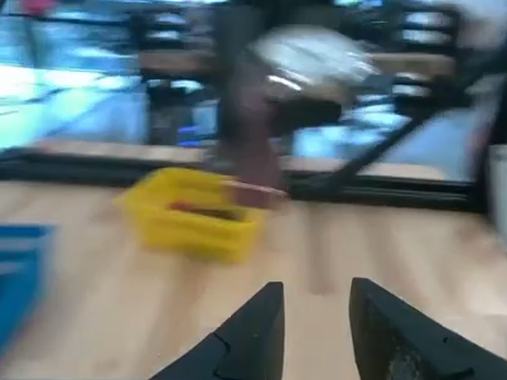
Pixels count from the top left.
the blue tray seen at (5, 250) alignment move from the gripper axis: Left 280 millimeters, down 101 millimeters.
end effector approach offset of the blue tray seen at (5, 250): 261 millimeters.
